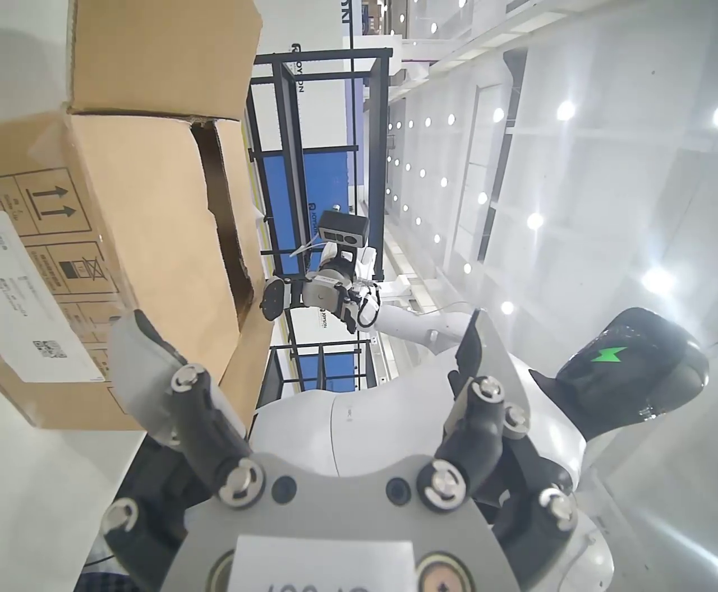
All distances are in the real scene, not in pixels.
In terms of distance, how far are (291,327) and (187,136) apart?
3.877 m

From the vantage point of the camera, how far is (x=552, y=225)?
4212mm

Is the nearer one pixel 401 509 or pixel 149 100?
pixel 401 509

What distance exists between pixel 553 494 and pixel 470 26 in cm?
678.8

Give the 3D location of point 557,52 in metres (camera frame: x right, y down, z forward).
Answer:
(3.274, -3.786, 3.673)

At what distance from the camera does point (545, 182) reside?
4219 millimetres

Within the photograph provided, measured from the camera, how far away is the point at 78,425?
0.694 feet

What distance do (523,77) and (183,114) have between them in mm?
6251

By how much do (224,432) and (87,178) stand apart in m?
0.140

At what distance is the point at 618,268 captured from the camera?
3.563 metres

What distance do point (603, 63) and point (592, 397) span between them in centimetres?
541.7

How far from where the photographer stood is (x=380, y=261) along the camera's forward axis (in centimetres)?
117.8

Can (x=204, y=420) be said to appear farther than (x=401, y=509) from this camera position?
Yes

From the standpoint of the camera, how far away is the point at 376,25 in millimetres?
4335

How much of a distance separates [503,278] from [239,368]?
5.715m

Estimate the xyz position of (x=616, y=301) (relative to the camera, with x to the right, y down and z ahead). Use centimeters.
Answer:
(391.1, 1.1, 362.0)

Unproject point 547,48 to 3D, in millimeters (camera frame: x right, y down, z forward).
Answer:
(3202, -3956, 3782)

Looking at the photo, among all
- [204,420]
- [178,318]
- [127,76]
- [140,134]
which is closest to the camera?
[204,420]

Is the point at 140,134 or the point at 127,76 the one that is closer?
the point at 127,76

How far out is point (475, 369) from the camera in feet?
0.317

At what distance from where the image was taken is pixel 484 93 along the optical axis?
4.740 metres

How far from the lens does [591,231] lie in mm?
3778

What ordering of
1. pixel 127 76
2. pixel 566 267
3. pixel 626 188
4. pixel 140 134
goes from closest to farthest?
pixel 127 76 < pixel 140 134 < pixel 626 188 < pixel 566 267
